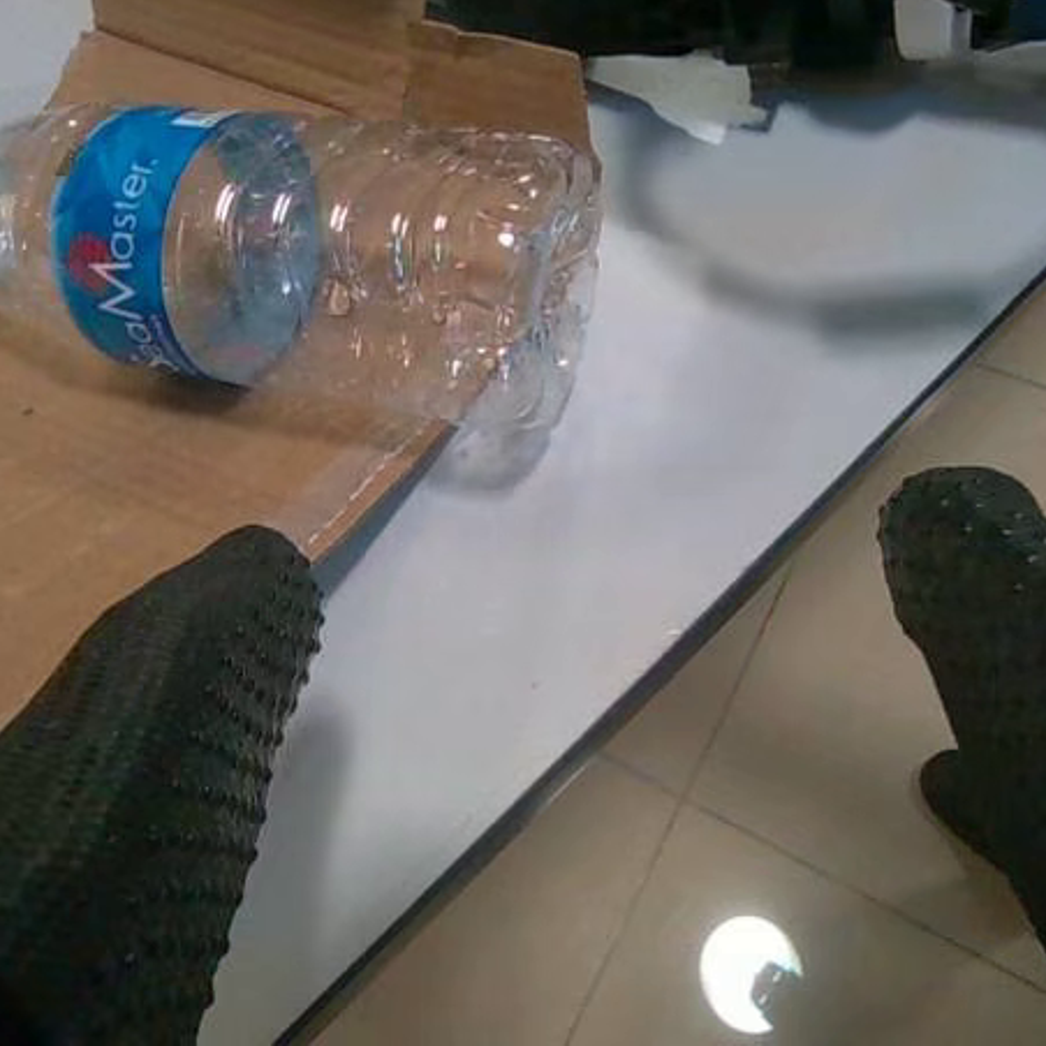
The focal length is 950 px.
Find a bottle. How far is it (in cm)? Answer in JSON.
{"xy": [403, 269], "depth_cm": 16.3}
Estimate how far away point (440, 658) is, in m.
0.174
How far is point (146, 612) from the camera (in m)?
0.075
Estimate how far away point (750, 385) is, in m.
0.193
